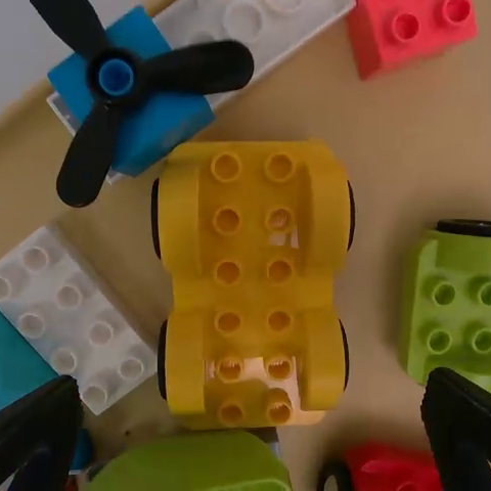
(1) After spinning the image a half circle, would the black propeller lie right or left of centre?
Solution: right
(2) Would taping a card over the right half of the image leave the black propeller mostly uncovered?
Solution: yes
